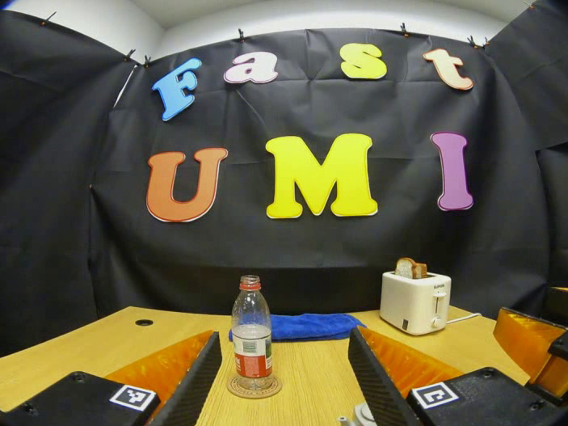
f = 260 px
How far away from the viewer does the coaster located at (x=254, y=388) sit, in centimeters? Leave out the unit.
29.7
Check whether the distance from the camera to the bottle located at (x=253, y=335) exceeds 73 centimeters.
no
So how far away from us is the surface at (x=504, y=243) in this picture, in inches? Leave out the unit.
24.4
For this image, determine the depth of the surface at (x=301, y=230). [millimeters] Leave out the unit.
752
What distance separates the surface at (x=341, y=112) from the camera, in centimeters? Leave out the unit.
80.8
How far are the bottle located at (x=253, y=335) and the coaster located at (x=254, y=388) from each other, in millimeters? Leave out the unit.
109
